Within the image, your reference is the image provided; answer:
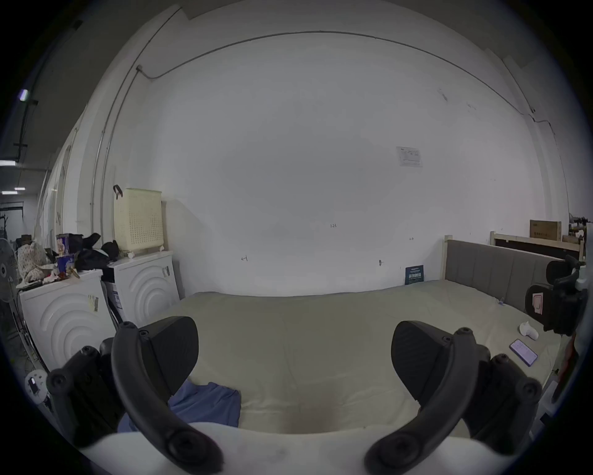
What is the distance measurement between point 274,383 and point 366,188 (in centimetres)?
120.1

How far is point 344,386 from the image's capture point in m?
0.383

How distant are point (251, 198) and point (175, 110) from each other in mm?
1364

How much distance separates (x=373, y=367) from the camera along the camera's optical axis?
0.441 m

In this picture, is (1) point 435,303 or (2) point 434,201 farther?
(2) point 434,201

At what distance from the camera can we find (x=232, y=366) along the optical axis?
1.574ft

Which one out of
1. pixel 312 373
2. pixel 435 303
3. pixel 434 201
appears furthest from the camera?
pixel 434 201

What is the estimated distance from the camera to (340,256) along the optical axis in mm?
1180

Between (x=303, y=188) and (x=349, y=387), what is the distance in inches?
43.77

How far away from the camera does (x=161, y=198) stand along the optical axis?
124.4 centimetres

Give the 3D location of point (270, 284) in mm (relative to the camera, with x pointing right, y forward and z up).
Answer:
(-193, 1225, -336)

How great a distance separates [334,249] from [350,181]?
19.10 inches

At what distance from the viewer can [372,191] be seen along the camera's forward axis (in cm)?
112.9

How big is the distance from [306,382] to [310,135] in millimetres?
1385

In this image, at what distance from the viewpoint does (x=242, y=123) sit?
3.793ft

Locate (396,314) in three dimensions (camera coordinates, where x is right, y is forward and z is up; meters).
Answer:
(0.510, 0.750, -0.389)

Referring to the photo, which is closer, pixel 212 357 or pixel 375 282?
pixel 212 357

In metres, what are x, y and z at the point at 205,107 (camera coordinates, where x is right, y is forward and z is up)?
(-0.834, 1.162, 1.191)

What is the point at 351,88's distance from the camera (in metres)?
1.062

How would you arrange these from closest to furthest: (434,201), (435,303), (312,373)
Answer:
(312,373) → (435,303) → (434,201)

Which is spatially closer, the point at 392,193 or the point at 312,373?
the point at 312,373

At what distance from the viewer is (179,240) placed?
125.9 centimetres

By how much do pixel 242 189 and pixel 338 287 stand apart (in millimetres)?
986
